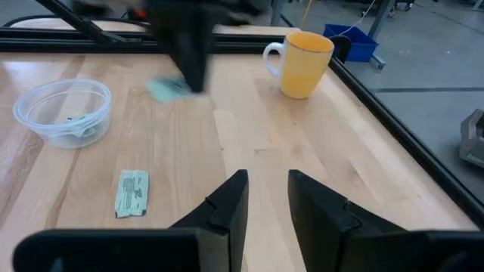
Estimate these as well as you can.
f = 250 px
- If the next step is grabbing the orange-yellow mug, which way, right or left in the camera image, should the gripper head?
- right
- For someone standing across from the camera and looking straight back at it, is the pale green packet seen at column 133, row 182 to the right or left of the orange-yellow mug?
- right
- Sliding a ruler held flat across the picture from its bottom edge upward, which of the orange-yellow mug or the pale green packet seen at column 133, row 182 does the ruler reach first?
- the pale green packet
